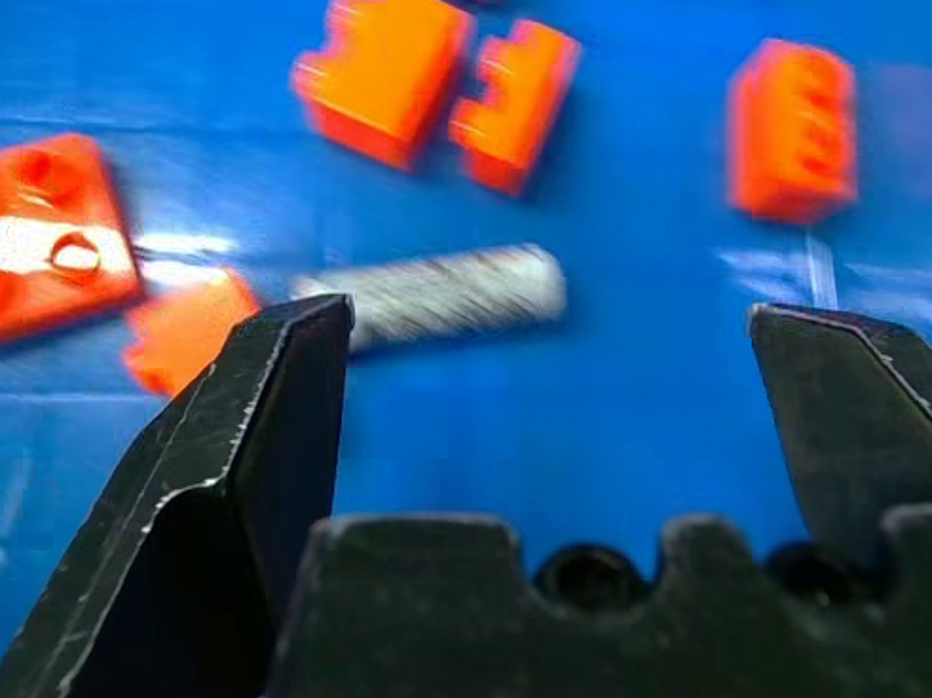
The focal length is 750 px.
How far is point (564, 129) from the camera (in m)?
0.156
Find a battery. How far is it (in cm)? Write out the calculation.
Pixel: (490, 289)
Edge pixels: (425, 259), (436, 338)
Apparent size = √((436 - 425)² + (338 - 259)²) = 80 px
True size ≈ 1.4 cm
Depth = focal length · true size / apparent size = 750 · 1.4 / 80 = 13.1 cm
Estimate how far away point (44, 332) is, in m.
0.128
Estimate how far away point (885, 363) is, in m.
0.073
